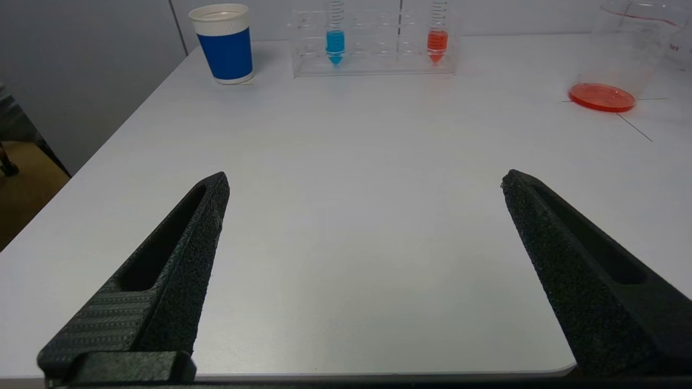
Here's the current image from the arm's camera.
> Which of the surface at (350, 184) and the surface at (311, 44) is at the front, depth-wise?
surface at (350, 184)
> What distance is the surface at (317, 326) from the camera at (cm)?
22.9
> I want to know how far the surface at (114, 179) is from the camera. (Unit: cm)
35.1
